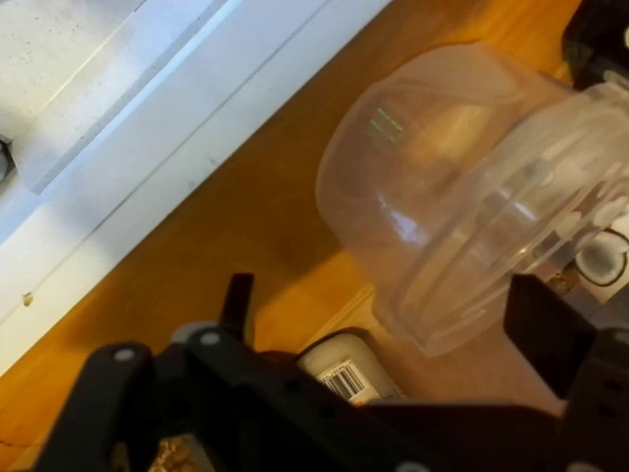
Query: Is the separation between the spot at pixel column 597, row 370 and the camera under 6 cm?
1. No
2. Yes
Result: 1. No
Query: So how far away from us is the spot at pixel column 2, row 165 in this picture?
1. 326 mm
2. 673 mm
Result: 2. 673 mm
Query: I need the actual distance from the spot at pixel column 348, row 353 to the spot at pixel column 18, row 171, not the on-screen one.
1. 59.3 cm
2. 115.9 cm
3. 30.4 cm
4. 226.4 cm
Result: 1. 59.3 cm
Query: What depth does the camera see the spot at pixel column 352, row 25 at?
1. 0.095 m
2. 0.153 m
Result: 2. 0.153 m
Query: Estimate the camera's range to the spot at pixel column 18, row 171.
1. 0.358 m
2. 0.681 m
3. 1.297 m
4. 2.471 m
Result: 2. 0.681 m
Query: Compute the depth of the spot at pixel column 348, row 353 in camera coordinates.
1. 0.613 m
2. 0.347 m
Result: 2. 0.347 m
